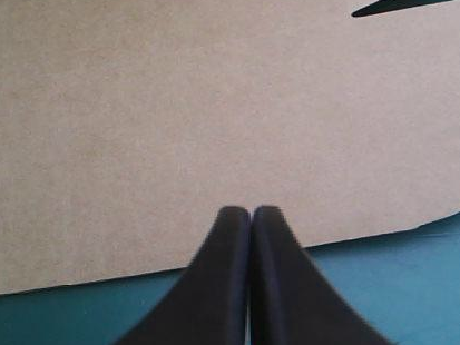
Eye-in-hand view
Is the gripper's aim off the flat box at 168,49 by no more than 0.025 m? no
